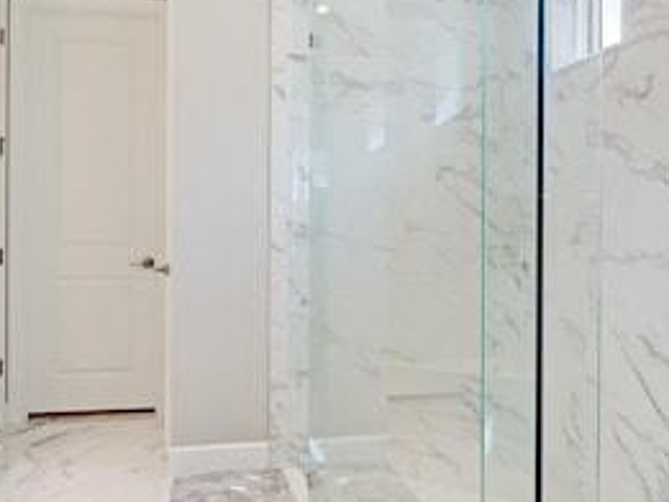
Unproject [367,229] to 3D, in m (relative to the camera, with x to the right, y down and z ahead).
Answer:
(0.09, -0.06, 2.02)

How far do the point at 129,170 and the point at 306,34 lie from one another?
1.46 m

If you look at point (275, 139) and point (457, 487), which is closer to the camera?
point (457, 487)

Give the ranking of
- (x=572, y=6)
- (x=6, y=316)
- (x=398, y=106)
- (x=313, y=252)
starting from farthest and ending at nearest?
1. (x=6, y=316)
2. (x=313, y=252)
3. (x=398, y=106)
4. (x=572, y=6)

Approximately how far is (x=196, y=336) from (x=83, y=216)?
1314mm

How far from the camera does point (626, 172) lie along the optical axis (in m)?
2.24

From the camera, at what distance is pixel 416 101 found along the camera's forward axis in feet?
5.19

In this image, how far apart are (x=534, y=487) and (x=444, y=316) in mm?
435

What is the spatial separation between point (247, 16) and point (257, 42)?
0.38 feet

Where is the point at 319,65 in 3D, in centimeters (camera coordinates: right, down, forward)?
(-5, -64, 271)

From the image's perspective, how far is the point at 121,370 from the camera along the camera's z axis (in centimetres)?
433

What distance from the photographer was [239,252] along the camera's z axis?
3348 millimetres

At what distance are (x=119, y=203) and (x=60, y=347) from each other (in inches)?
32.5

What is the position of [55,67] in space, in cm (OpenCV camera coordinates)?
(-146, -96, 418)

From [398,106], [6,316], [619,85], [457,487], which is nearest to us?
[457,487]

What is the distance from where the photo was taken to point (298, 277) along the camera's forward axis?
131 inches

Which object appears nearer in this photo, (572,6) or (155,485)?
(572,6)

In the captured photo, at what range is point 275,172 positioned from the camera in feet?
11.0

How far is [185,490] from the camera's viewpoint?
120 inches

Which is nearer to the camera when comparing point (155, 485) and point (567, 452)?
point (567, 452)

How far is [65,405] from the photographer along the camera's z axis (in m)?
4.28

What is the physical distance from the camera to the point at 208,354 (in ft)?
10.9

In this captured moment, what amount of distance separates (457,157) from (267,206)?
209 cm
